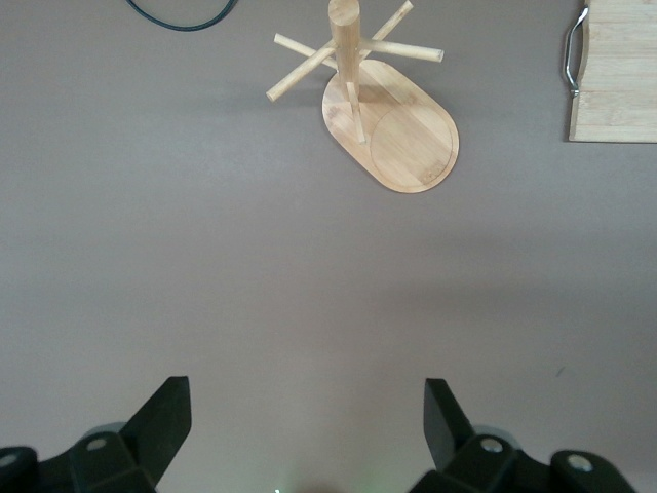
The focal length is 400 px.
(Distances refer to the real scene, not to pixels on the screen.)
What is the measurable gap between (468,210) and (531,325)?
0.210m

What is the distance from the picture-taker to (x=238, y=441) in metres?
0.686

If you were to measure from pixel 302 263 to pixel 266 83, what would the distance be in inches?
10.86

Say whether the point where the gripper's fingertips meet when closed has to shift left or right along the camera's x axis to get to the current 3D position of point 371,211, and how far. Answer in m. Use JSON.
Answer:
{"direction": "right", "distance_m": 0.070}

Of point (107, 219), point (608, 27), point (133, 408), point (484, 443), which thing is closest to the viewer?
point (484, 443)

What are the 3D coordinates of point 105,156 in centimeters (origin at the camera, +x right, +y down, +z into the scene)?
(-35.5, -14.8, 61.9)

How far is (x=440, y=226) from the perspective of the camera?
0.608 m

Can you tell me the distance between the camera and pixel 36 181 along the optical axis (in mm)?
631

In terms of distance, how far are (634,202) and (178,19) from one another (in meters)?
0.728

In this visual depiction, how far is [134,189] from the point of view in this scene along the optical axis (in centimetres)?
62.5

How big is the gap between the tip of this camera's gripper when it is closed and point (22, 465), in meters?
0.094

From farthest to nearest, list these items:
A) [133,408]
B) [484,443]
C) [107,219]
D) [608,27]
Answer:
1. [133,408]
2. [107,219]
3. [608,27]
4. [484,443]

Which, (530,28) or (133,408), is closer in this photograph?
(530,28)

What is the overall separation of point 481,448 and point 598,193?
2.022ft

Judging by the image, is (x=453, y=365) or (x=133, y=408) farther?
(x=133, y=408)

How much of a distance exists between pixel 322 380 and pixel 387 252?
0.784ft

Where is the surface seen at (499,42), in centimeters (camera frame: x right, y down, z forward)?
(23.9, -29.6, 56.2)

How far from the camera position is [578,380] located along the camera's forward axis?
2.080 feet

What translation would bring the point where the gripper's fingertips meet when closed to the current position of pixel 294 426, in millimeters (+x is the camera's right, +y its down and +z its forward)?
(-54, 237, 511)

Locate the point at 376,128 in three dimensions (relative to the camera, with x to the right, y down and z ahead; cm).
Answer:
(6.5, -17.8, 58.1)

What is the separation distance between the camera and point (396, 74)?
1.860ft

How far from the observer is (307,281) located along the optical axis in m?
0.633

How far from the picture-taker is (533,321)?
0.623m

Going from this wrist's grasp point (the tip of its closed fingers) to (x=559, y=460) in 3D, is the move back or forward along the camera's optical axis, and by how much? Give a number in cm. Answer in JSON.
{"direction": "back", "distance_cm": 6.7}

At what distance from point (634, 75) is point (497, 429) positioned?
0.568m

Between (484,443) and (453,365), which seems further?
(453,365)

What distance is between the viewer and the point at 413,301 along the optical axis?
62.9 cm
